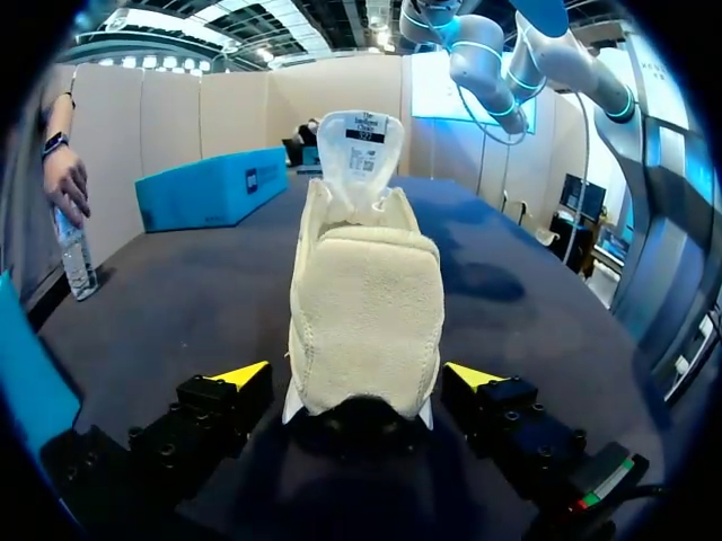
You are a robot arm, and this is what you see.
**Question:** How far is the shoe near (363, 315) from me, looking through this camera in centimetres? Answer in a sentence.
**Answer:** The shoe near (363, 315) appears at a camera distance of 6.8 cm.

**Question:** How far away does the tongue near (359, 147) sit from the point where this was shot in centimetres? Answer in a sentence.
**Answer:** The range from the camera to the tongue near (359, 147) is 18.7 cm.

**Question:** Which has more distance from the camera: point (249, 326) or point (234, 90)? Answer in a sentence.
**Answer:** Between point (234, 90) and point (249, 326), the more distant from the lens is point (234, 90).

**Question:** Distance from the shoe near (363, 315) to point (234, 90) in centimetres? Answer in a sentence.
**Answer:** The shoe near (363, 315) lies at a distance from point (234, 90) of about 289.9 cm.

